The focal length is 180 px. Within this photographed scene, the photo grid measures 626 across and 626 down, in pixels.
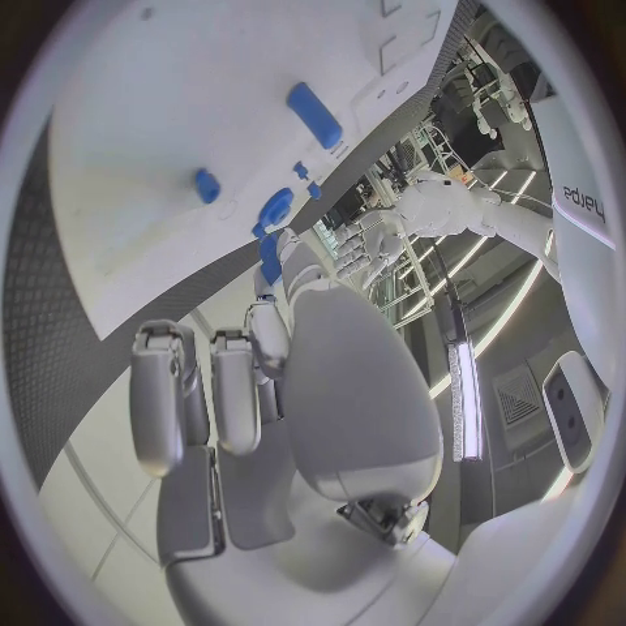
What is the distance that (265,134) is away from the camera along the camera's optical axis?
4.07 inches

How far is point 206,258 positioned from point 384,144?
513mm

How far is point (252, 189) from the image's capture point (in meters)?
0.164

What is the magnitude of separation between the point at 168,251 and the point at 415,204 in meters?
0.336

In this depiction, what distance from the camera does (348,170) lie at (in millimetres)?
406

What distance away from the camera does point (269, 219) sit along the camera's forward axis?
9.54 inches

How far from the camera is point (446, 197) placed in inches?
9.09

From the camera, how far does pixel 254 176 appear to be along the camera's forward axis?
0.147 meters

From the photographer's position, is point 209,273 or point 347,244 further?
point 347,244

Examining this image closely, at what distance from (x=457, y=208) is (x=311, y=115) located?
0.323 metres

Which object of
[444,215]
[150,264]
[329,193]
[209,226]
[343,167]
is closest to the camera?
[150,264]

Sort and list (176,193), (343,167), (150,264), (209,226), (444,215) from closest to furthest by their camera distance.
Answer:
(176,193) < (150,264) < (209,226) < (444,215) < (343,167)

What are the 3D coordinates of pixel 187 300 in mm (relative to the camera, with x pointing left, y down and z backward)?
(196, -16, -251)

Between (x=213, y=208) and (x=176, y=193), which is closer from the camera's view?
(x=176, y=193)

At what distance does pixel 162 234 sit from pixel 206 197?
0.180ft

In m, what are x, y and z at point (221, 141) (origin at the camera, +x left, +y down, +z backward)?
(0.051, -0.081, -0.079)

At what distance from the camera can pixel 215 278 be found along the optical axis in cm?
29.9

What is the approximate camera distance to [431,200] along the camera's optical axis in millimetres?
232

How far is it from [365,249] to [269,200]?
0.655 feet

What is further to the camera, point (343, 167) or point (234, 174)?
point (343, 167)

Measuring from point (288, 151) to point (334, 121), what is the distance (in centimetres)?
8.8

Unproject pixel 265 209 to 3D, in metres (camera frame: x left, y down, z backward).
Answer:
(0.058, -0.116, -0.229)

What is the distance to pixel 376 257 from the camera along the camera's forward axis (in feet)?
0.994
